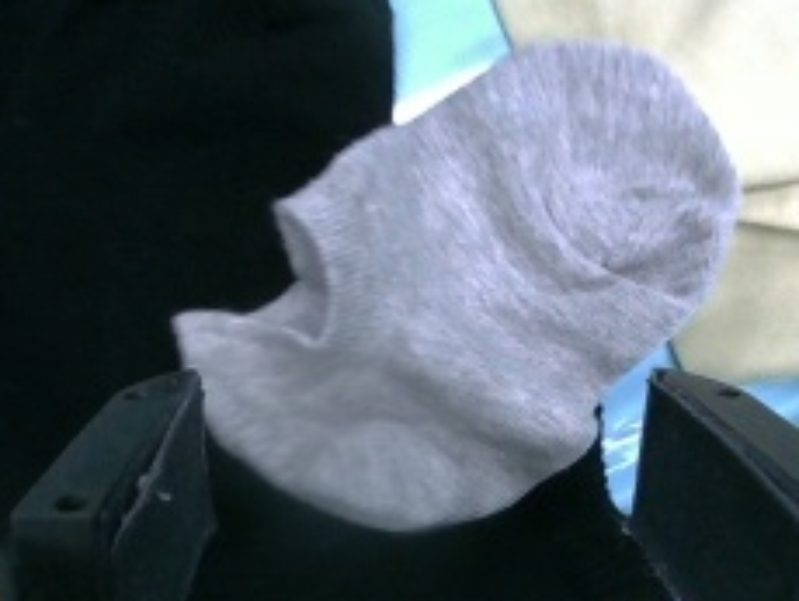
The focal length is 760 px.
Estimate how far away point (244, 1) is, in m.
0.151
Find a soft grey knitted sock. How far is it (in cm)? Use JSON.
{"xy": [505, 234], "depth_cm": 17.2}
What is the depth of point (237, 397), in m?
0.147
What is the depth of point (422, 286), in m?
0.155
